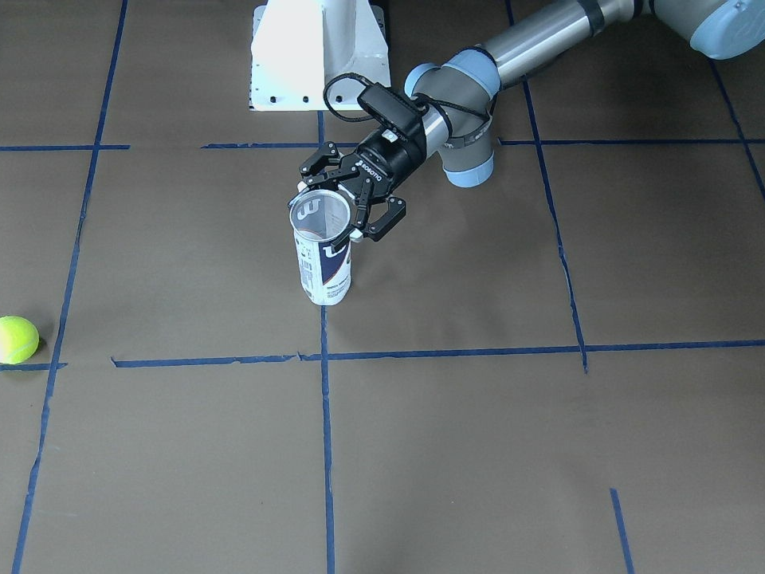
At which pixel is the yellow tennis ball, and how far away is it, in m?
(6, 340), 0.759 m
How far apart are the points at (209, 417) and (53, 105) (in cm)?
66.0
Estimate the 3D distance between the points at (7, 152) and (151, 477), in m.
0.632
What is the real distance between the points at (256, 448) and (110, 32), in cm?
86.0
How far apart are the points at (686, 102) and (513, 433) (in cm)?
76.0
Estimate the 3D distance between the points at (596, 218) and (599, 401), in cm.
32.9
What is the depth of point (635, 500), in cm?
76.8
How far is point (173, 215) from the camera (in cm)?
92.0
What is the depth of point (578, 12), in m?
0.825
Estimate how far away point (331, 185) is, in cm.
71.4
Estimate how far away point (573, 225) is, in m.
0.956
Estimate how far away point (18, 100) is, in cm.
100.8
